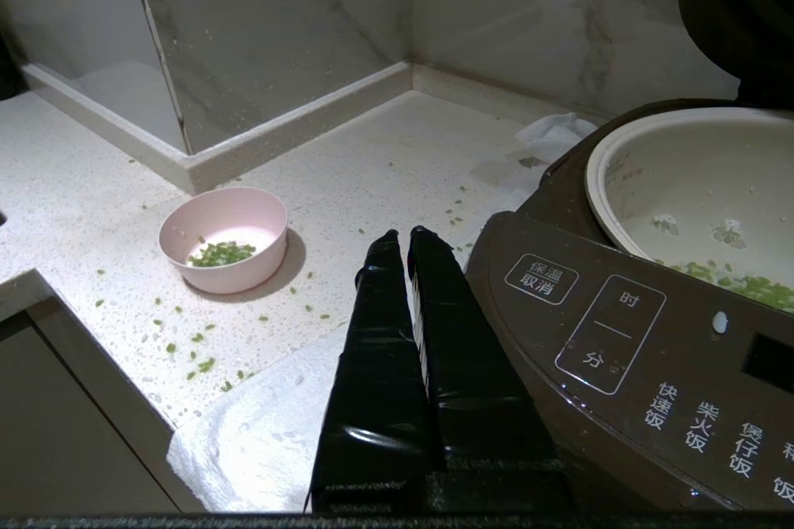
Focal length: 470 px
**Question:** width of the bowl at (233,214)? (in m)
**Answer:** About 0.121 metres.

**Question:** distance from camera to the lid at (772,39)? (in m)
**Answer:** Its depth is about 0.294 metres.

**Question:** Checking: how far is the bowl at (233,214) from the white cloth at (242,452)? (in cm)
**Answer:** Roughly 25.0 centimetres.

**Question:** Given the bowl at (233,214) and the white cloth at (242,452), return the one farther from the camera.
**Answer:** The bowl, by depth.

